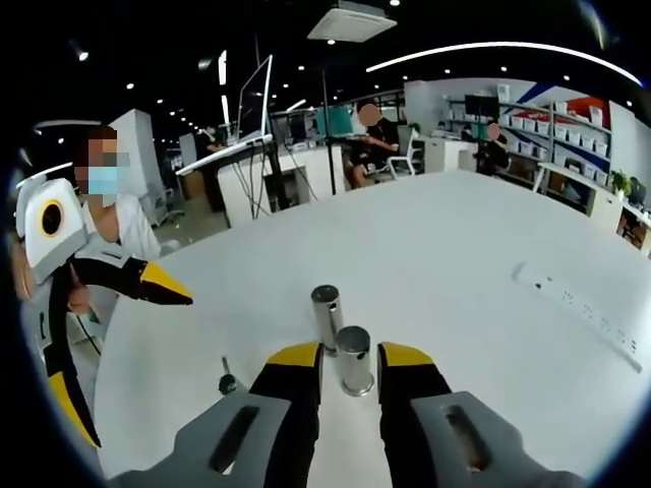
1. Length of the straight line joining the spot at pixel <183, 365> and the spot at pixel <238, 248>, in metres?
Around 0.232 meters.
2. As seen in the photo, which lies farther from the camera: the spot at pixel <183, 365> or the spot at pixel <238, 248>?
The spot at pixel <238, 248>, I'd say.
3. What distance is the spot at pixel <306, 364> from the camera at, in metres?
0.083 meters.
